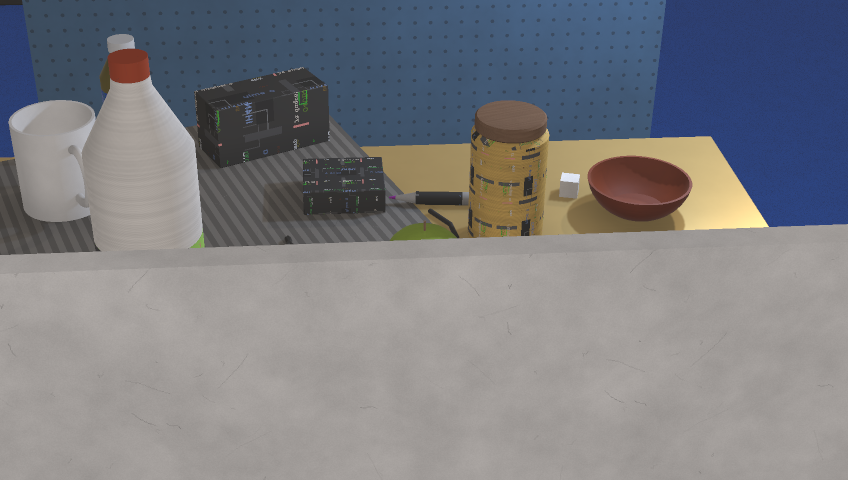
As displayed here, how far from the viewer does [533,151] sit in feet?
4.059

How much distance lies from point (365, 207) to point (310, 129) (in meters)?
0.178

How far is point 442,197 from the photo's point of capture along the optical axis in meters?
1.375

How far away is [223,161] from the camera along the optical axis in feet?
4.753

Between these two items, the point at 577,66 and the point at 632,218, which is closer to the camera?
the point at 632,218

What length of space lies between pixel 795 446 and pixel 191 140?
1.672ft

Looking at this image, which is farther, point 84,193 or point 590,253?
point 84,193

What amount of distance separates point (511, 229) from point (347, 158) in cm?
23.9

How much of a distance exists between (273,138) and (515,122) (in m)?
0.356

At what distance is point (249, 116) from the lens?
1440 mm

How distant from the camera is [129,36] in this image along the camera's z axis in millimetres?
1419

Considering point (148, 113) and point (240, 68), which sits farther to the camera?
point (240, 68)

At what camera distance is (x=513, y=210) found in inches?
49.81

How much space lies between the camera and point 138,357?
72.3 centimetres

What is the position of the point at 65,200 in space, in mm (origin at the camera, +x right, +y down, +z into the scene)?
(-383, -42, 1331)

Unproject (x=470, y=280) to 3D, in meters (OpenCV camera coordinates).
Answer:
(0.027, 0.023, 0.717)

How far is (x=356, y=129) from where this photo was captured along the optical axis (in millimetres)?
1813
